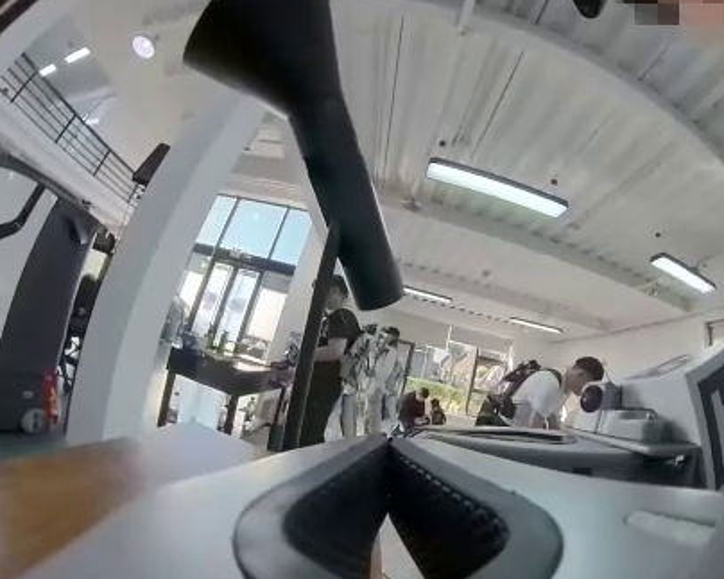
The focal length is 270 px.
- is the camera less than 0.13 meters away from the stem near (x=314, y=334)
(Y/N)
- N
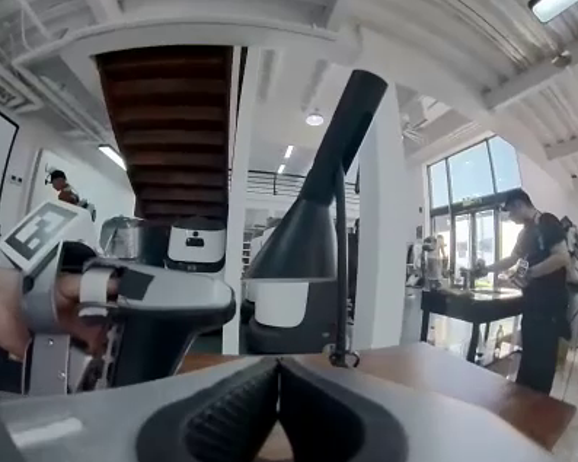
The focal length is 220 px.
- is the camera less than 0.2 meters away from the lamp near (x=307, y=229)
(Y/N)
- N
